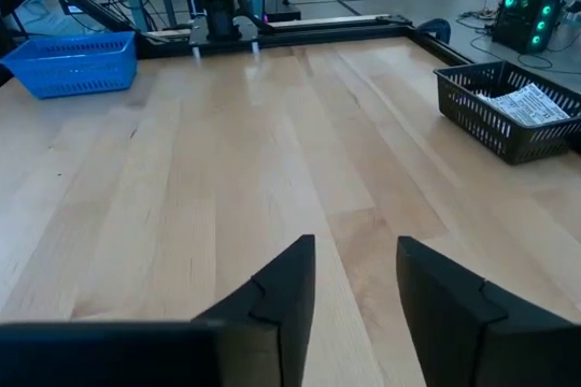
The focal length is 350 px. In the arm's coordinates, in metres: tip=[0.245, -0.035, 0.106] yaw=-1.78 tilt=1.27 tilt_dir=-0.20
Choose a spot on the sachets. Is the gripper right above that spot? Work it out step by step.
Sachets: at (526, 102)
Where the gripper would land: below the image
Error right in the image ≈ 0.216 m
Error up in the image ≈ 0.299 m
Image right, in the arm's axes = (cos(yaw), sin(yaw)) = (cos(-1.78), sin(-1.78)) = (-0.208, -0.978)
Image up, in the arm's axes = (-sin(yaw), cos(yaw)) = (0.978, -0.208)
Move = error right · image right + error up · image up = 0.216 · (-0.208, -0.978) + 0.299 · (0.978, -0.208) = (0.247, -0.273) m
Goal = tip + move = (0.245, -0.035) + (0.247, -0.273) = (0.492, -0.308) m
Distance to move = √(0.247² + (-0.273)²) = 0.368 m
Lined up (within 0.02 m)? 0.368 ≥ 0.02, so no
